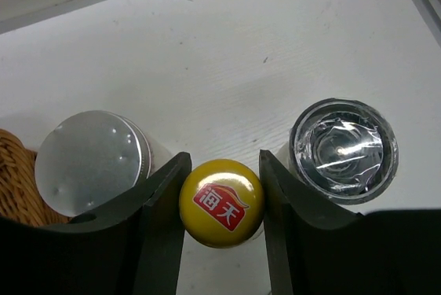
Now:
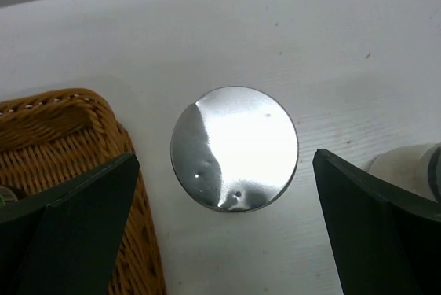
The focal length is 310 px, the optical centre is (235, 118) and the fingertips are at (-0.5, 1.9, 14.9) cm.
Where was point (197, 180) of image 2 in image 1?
[55, 196]
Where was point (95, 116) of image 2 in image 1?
[6, 152]
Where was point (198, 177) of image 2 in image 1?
[56, 193]
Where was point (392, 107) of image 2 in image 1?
[291, 103]
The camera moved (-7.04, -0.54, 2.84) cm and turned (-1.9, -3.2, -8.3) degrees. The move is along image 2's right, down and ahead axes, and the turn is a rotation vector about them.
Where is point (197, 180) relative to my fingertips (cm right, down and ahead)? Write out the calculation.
In image 1: (55, 196)
Lens distortion: small
Corrected for the turn = (55, 196) rotated by (1.9, 3.2, 8.3) degrees = (70, 158)
Shift in x = 70 - 197 = -127 px
Pixels from centre = 70 - 235 = -165 px
Depth = (focal length × move right - pixels from centre × move ahead) / shift = (310 × (-7.04) - (-165) × 2.84) / (-127) = (-2182.4 - (-468.6)) / (-127) = -1713.8 / (-127) = 13.5 cm
Right of the camera = (x - centre x) × depth / focal length = (197 - 235) × 13.5 / 310 = -1.7 cm
Down from the camera = (y - centre y) × depth / focal length = (180 - 118) × 13.5 / 310 = 2.7 cm
Offset = (right, down, depth) - fingertips = (-1.7, 2.7, 13.5) - (-0.5, 1.9, 14.9) = (-1.2, 0.8, -1.4) cm
If I closed now, would that point be between the fingertips? yes
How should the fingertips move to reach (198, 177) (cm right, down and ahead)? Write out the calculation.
In image 1: (56, 193)
Lens distortion: small
Corrected for the turn = (56, 193) rotated by (1.9, 3.2, 8.3) degrees = (72, 156)
Shift in x = 72 - 198 = -126 px
Pixels from centre = 72 - 235 = -163 px
Depth = (focal length × move right - pixels from centre × move ahead) / shift = (310 × (-7.04) - (-163) × 2.84) / (-126) = (-2182.4 - (-462.92)) / (-126) = -1719.48 / (-126) = 13.6 cm
Right of the camera = (x - centre x) × depth / focal length = (198 - 235) × 13.6 / 310 = -1.6 cm
Down from the camera = (y - centre y) × depth / focal length = (177 - 118) × 13.6 / 310 = 2.6 cm
Offset = (right, down, depth) - fingertips = (-1.6, 2.6, 13.6) - (-0.5, 1.9, 14.9) = (-1.1, 0.7, -1.3) cm
If I closed now, would that point be between the fingertips? yes
